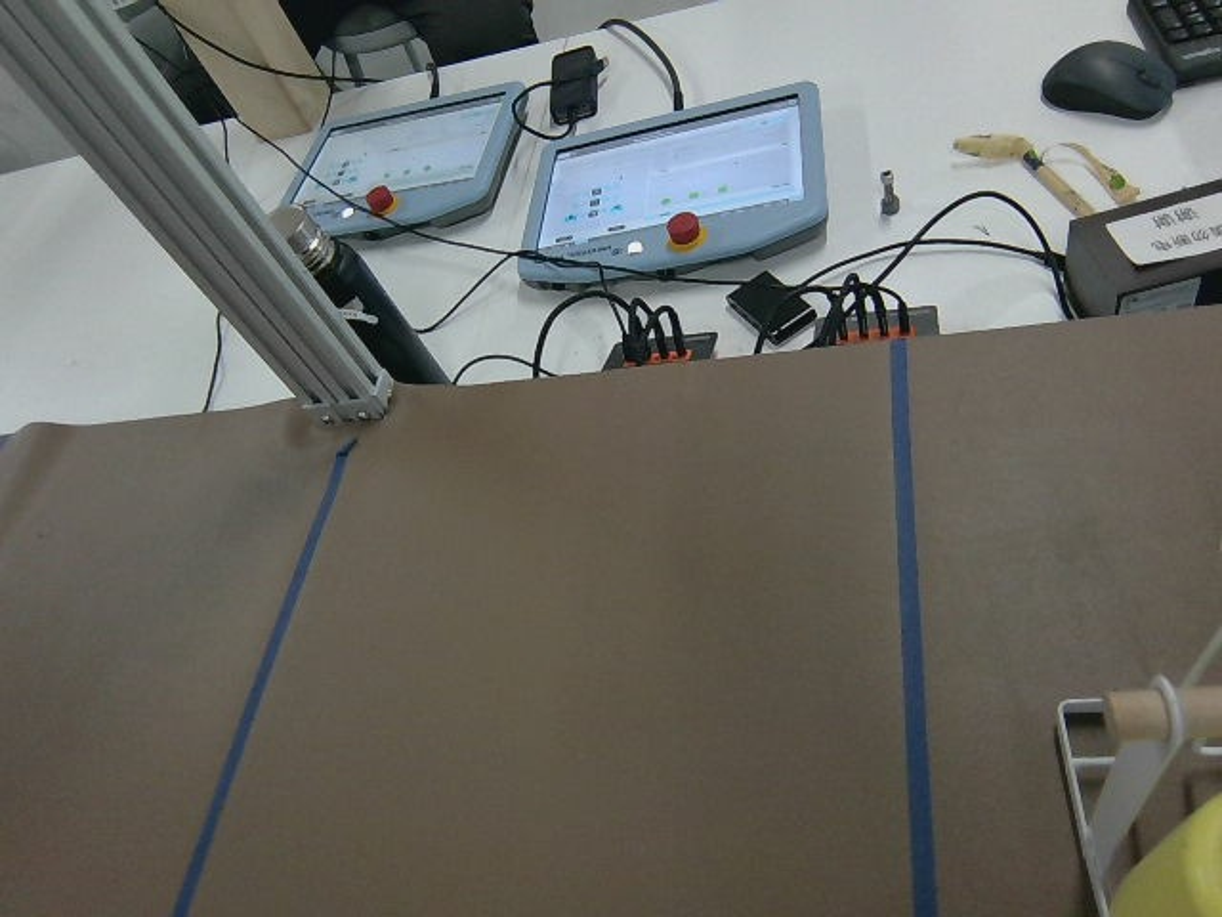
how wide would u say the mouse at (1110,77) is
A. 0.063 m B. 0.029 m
A

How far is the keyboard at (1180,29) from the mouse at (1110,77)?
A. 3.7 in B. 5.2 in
A

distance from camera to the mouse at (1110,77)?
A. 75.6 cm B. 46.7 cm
A

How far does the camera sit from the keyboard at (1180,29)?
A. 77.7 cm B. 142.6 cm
A

